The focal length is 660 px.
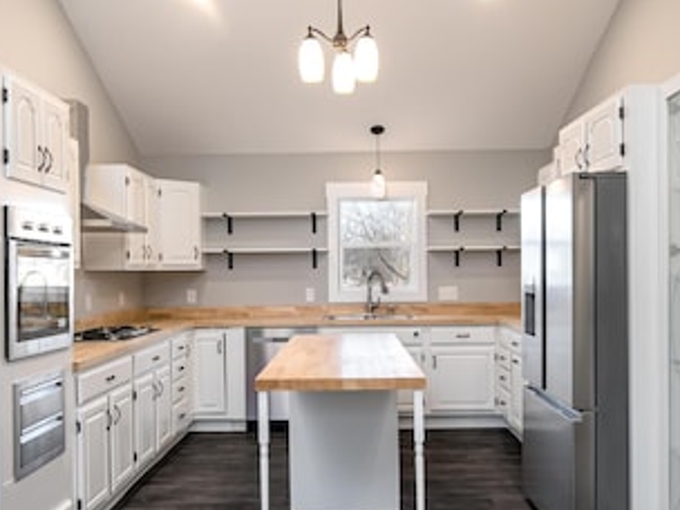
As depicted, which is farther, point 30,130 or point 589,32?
point 589,32

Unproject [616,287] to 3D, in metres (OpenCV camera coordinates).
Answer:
(1.19, 0.14, 2.84)

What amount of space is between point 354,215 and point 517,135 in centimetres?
158

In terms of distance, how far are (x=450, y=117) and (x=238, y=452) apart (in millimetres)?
3171

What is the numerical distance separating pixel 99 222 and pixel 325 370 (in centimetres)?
233

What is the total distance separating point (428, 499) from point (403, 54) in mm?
3125

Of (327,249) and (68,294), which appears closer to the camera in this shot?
(68,294)

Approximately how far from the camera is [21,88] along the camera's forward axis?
8.50 ft

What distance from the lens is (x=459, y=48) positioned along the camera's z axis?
16.0ft

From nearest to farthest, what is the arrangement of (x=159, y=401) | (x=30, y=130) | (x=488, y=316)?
1. (x=30, y=130)
2. (x=159, y=401)
3. (x=488, y=316)

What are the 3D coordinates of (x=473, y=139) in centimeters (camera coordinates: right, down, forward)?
(116, -100, 581)

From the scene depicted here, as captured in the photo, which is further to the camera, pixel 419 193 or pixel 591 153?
pixel 419 193

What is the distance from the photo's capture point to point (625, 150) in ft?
9.47

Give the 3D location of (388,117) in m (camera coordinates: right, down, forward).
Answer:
(0.40, -1.14, 5.58)

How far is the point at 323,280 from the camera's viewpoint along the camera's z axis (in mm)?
5933

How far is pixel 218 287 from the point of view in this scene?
592 cm

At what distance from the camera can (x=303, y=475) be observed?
3.49m

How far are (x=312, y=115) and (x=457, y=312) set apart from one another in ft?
6.89

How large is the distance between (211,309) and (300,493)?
2.69 meters

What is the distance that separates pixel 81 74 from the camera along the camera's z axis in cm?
477

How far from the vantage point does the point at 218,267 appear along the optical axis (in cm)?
593

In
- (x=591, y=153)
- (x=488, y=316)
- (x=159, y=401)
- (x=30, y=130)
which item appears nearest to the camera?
(x=30, y=130)

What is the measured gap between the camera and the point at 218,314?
586 cm
